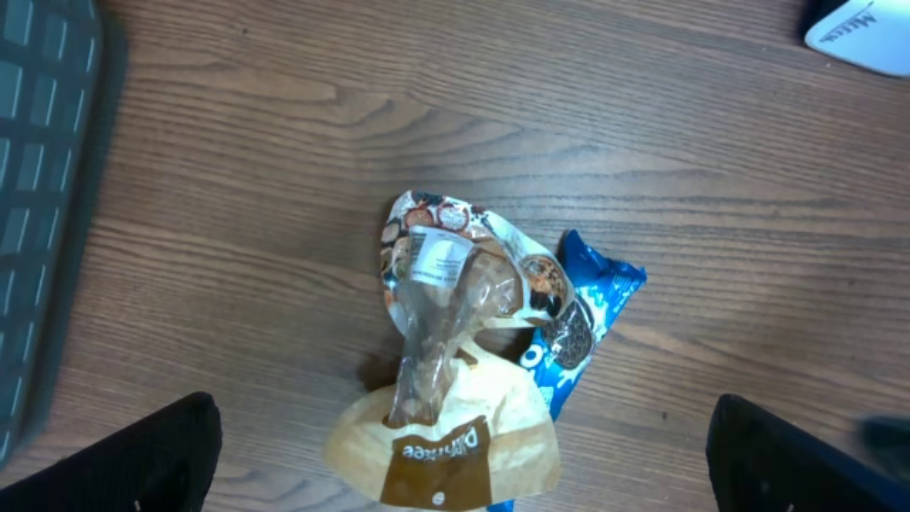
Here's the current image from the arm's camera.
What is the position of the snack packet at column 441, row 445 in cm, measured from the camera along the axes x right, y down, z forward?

[-1.0, 11.7, 28.8]

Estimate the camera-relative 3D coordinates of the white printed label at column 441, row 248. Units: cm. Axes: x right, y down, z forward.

[-1.0, -0.6, 28.9]

